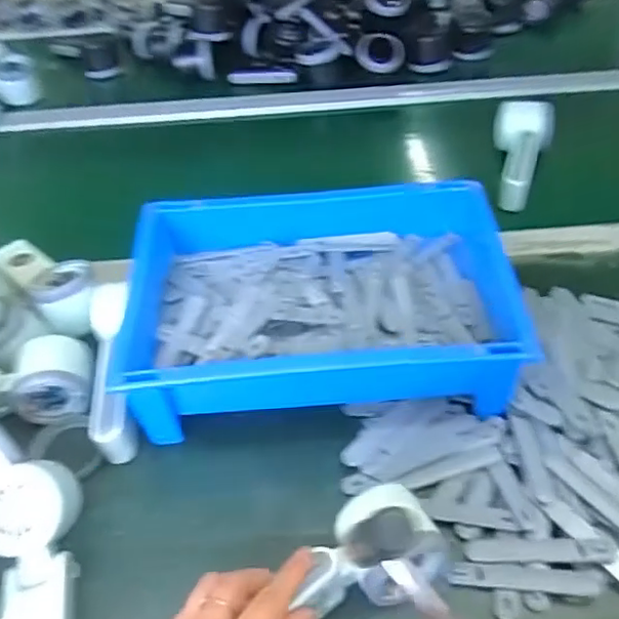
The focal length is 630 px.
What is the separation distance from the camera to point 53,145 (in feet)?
3.515

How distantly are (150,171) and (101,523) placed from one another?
0.827 meters

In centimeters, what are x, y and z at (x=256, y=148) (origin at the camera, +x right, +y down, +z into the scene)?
(-9.9, -30.5, 118.7)

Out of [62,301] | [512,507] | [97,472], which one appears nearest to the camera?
[512,507]

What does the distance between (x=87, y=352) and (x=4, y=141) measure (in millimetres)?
651

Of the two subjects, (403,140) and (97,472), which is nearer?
(97,472)

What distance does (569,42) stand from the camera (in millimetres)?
1034

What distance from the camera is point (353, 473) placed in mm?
470

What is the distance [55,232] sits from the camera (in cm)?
112.7

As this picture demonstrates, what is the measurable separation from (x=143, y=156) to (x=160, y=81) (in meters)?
0.157

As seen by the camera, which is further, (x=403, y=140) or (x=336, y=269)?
(x=403, y=140)

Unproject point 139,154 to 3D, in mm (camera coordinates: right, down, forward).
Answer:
(-308, -282, 1147)

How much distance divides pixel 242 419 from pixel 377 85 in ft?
2.055

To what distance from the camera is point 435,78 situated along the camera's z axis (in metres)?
0.955

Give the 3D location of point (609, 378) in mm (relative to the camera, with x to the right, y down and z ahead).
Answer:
(234, 54, 485)

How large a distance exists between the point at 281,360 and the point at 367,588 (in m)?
0.171

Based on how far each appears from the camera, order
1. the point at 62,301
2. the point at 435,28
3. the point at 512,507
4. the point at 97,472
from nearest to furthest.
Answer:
the point at 512,507
the point at 97,472
the point at 62,301
the point at 435,28

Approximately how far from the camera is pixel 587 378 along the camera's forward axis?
0.487 metres

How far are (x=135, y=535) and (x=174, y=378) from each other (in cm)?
12.0

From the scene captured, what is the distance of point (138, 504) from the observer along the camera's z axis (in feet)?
1.570

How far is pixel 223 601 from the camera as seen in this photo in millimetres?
349

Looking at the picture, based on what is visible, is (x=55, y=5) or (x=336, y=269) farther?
(x=55, y=5)

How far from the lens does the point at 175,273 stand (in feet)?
1.927
